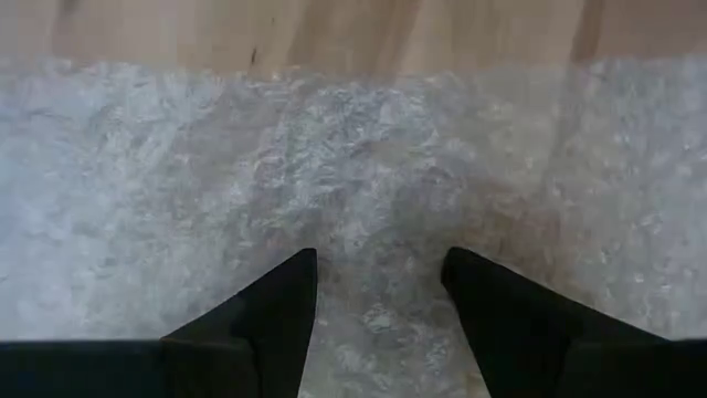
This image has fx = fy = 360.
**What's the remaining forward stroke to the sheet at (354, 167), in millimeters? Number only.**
14

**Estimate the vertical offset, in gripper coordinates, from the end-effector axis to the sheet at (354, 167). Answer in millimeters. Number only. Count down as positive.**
-27

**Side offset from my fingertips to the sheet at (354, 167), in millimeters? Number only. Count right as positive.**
-11

